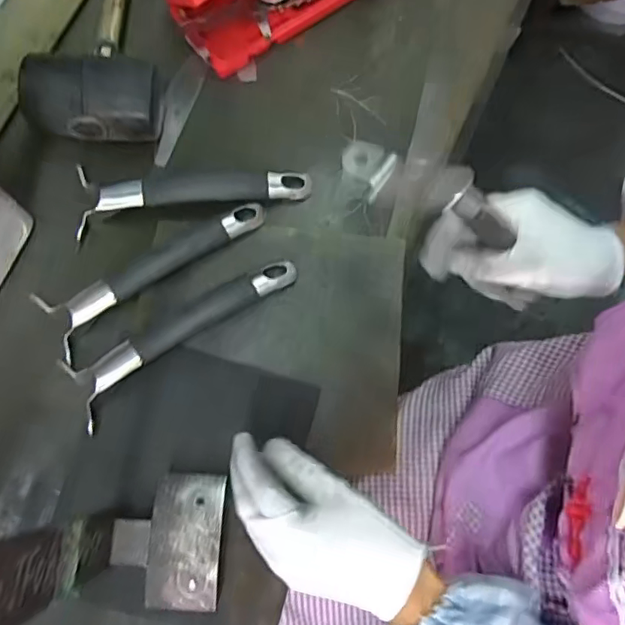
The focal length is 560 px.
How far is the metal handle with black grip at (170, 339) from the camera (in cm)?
46.8
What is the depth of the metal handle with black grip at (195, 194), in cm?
50.3
